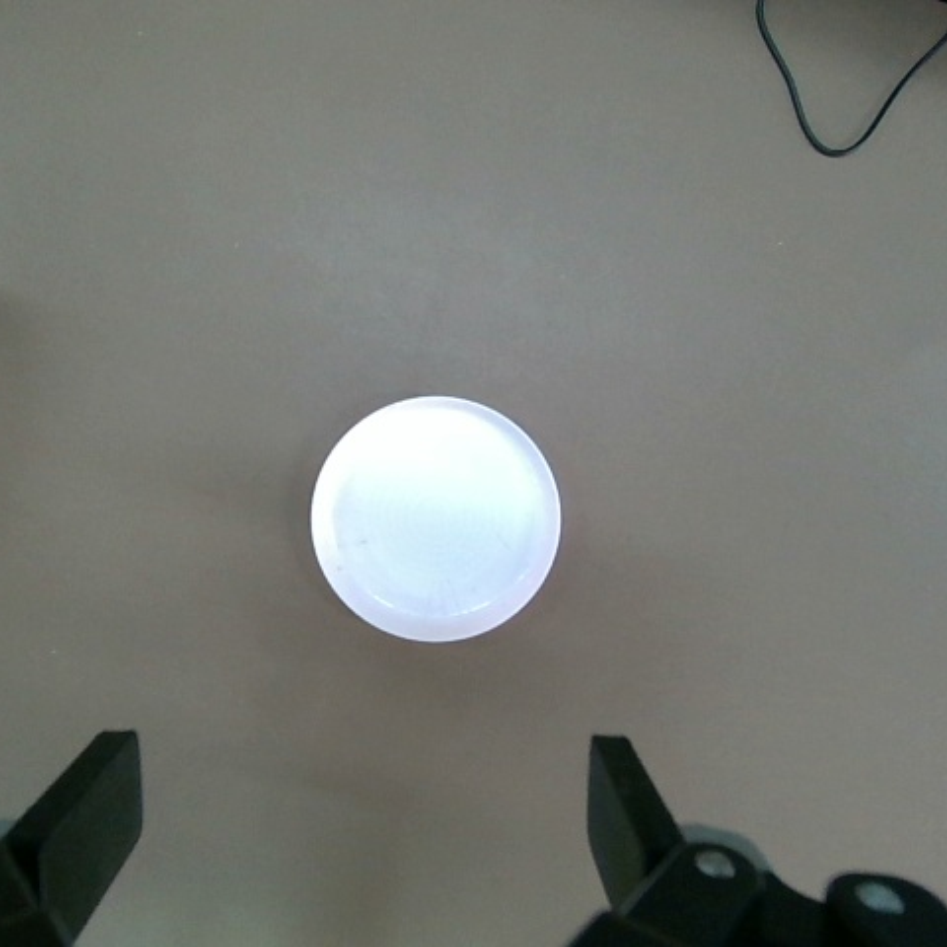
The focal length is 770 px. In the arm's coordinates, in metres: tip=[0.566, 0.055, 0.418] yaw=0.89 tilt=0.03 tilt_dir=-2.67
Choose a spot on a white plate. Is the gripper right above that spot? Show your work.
White plate: at (437, 517)
Going straight down, the gripper lands at: (417, 498)
Offset right in the picture ~ 0.015 m
Offset up in the picture ~ -0.016 m
Picture right, in the arm's axes = (cos(yaw), sin(yaw)) = (cos(0.89), sin(0.89)) = (0.629, 0.777)
Picture up, in the arm's axes = (-sin(yaw), cos(yaw)) = (-0.777, 0.629)
Move = offset right * picture right + offset up * picture up = 0.015 * (0.629, 0.777) + (-0.016) * (-0.777, 0.629) = (0.022, 0.002) m
Goal = tip + move = (0.566, 0.055) + (0.022, 0.002) = (0.588, 0.057) m
Distance to move = sqrt(0.022**2 + 0.002**2) = 0.022 m
Lined up (within 0.02 m)? 0.022 >= 0.02, so no
